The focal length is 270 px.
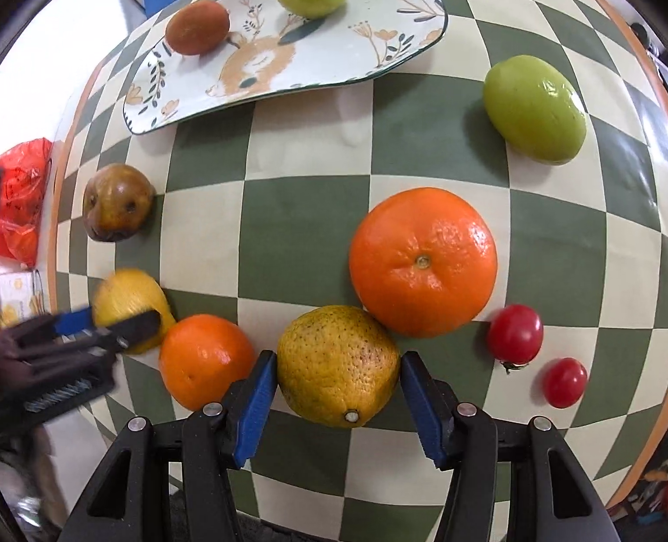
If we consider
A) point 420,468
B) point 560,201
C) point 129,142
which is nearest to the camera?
point 560,201

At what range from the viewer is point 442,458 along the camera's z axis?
5.7 centimetres

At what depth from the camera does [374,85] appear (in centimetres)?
14.1

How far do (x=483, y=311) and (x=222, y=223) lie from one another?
0.557 feet

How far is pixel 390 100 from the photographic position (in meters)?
0.139

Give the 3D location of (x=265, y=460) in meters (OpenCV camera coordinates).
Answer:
(-0.056, 0.149, 0.171)

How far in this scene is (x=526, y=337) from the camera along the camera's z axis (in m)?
0.106

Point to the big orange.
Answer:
(423,261)

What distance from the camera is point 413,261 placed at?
99 millimetres

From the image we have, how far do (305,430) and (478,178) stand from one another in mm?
192

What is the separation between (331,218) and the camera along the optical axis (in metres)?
0.151

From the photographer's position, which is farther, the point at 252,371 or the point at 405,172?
the point at 405,172

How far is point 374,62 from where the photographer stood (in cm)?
13.4

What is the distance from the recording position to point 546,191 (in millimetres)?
118

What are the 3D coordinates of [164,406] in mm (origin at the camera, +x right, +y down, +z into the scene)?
(-163, 126, 197)

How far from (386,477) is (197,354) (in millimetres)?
151

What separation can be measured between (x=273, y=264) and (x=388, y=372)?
93 mm
